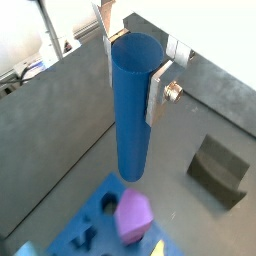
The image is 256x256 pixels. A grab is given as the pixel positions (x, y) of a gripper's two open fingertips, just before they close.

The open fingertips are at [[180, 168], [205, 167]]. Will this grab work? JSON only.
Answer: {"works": false, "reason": "slips"}

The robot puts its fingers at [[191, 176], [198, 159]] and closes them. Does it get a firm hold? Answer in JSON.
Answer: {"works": false, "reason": "off_balance"}

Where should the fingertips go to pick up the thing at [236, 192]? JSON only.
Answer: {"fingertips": [[182, 163], [206, 163]]}

